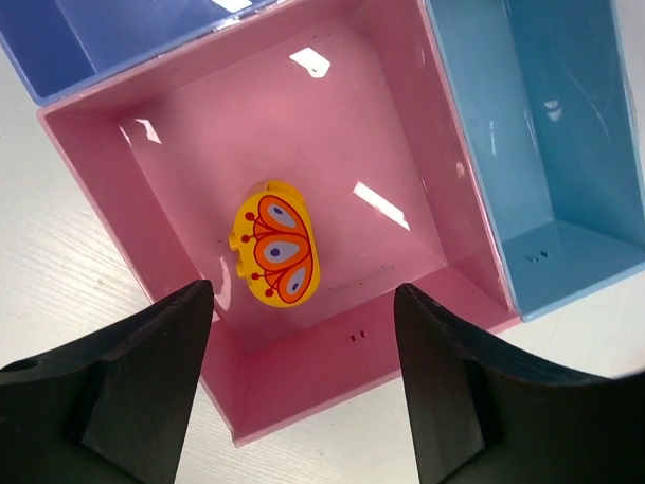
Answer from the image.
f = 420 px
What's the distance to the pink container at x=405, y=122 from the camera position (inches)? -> 8.9 inches.
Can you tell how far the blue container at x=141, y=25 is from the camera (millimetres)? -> 204 millimetres.
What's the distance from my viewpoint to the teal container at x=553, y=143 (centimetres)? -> 23.3 centimetres.
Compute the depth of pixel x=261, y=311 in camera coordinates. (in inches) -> 10.0 inches.
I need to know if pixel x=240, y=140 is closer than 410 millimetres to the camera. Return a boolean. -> True
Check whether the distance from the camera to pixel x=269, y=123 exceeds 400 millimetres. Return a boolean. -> False
